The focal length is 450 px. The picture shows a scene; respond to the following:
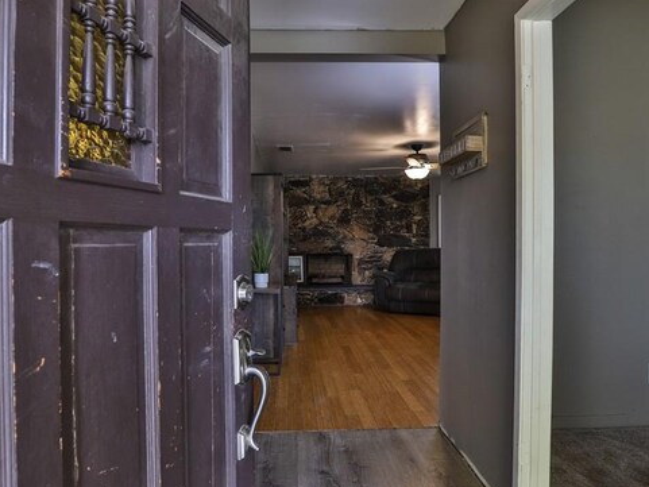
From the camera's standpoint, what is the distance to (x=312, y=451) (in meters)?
2.34

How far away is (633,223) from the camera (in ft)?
8.81

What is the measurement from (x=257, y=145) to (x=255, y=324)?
8.19ft

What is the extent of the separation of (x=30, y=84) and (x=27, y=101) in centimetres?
2

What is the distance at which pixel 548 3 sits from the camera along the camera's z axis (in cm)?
151

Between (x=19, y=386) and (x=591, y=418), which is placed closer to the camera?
(x=19, y=386)

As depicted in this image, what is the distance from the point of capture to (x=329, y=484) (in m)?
2.02

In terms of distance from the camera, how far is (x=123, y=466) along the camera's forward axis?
1.85 feet

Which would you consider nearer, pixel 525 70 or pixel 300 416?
pixel 525 70

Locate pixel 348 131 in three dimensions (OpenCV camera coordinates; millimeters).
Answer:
(268, -1266, 5135)

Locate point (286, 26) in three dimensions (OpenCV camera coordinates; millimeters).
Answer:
(-206, -1168, 2426)

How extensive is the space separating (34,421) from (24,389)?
38mm

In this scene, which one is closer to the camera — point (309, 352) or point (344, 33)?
point (344, 33)

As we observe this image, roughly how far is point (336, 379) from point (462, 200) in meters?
1.93

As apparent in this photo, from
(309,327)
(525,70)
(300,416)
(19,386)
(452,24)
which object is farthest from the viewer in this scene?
(309,327)

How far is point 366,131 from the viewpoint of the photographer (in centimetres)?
514

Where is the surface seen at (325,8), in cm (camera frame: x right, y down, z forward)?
(0, -117, 225)

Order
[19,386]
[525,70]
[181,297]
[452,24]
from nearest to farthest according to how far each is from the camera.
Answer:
[19,386]
[181,297]
[525,70]
[452,24]

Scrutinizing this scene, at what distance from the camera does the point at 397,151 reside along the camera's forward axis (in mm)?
6328

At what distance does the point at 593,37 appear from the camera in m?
2.64

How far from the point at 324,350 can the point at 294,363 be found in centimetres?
65

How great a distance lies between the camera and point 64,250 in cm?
48

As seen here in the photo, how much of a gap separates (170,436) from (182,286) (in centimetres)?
22
